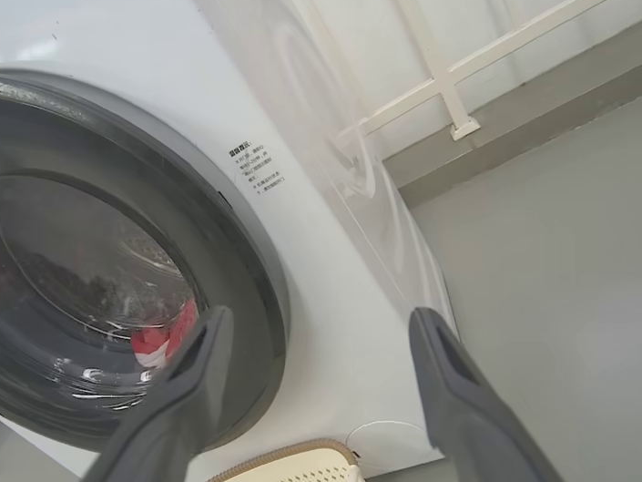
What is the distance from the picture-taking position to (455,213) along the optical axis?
1147 millimetres

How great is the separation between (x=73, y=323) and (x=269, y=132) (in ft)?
1.44

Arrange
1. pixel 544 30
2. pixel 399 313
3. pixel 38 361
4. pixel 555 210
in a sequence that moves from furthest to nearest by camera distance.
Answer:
pixel 544 30
pixel 555 210
pixel 38 361
pixel 399 313

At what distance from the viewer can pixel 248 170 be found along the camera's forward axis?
40.0 cm

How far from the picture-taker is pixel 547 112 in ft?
3.73

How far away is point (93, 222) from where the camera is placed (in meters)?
0.50

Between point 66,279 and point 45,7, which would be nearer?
point 45,7

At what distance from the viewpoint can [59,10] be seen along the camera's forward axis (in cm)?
35.0

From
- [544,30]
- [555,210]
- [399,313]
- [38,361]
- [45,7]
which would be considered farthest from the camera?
[544,30]

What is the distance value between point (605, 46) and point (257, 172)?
4.127ft

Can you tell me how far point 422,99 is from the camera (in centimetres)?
129.9

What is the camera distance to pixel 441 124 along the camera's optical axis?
4.513 ft

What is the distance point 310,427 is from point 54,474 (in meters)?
1.08

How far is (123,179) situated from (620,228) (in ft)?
2.63

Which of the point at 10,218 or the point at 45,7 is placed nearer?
the point at 45,7

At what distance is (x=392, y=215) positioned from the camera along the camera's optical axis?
703 mm

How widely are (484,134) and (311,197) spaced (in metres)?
0.97

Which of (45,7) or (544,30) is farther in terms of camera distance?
(544,30)

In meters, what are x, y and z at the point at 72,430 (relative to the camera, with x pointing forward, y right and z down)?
(0.566, -0.336, 0.254)

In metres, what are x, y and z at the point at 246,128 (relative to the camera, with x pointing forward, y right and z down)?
(0.382, -0.064, -0.094)

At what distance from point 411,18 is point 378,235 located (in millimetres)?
870

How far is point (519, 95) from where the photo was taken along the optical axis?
4.307ft

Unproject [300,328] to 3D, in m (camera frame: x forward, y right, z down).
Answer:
(0.484, -0.024, 0.095)
